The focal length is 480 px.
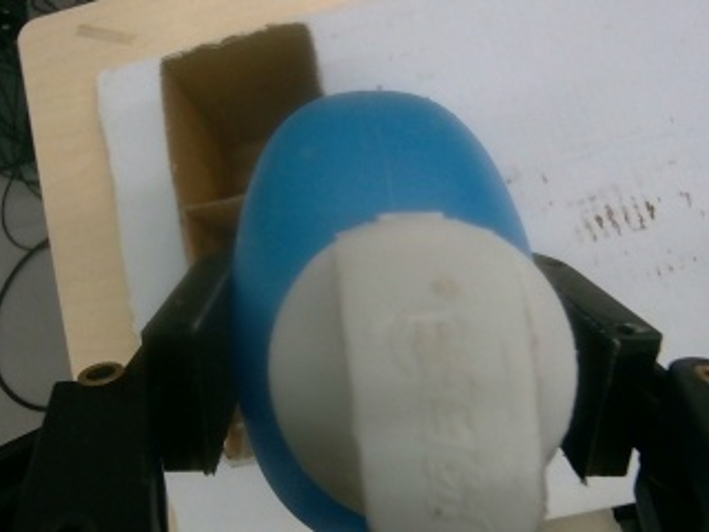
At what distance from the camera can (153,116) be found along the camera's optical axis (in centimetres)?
46.6

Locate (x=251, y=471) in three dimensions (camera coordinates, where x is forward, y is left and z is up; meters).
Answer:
(0.425, 0.092, -0.184)

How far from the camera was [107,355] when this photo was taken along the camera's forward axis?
0.461m

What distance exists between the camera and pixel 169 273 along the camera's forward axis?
1.478 feet

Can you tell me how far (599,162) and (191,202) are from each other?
35.6cm

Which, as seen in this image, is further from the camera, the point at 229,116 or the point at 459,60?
the point at 459,60

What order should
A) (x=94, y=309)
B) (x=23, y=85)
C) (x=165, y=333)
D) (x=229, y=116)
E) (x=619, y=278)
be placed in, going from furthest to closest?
1. (x=23, y=85)
2. (x=94, y=309)
3. (x=619, y=278)
4. (x=229, y=116)
5. (x=165, y=333)

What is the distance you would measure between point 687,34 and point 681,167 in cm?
12.4

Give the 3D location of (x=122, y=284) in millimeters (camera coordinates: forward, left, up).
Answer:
(466, 230, -19)

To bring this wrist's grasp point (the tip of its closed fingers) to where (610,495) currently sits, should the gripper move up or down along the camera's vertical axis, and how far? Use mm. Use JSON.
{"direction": "down", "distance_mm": 186}

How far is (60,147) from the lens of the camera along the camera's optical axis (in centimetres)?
48.5

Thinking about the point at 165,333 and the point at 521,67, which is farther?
the point at 521,67

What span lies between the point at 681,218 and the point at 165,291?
47.2cm

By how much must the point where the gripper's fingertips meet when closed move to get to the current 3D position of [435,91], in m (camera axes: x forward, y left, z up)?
(0.340, -0.071, 0.170)

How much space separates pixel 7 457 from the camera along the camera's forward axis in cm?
6.3

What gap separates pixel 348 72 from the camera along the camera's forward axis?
45.9 centimetres

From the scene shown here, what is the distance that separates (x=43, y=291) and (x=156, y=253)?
3.012 feet

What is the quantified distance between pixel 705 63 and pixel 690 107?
0.143 ft

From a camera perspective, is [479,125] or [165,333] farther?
[479,125]

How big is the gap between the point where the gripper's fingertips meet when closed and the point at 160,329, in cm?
5.4

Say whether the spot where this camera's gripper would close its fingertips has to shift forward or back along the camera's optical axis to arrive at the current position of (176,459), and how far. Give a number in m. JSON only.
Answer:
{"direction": "back", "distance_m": 0.038}

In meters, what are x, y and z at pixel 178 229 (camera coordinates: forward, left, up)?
(0.453, 0.169, 0.035)

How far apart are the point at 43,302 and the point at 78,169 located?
85.4cm

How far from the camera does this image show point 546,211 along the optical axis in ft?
1.439

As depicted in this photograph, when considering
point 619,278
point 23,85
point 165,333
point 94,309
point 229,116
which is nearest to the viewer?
point 165,333

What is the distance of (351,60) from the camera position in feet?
1.511

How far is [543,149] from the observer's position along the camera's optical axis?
0.444 m
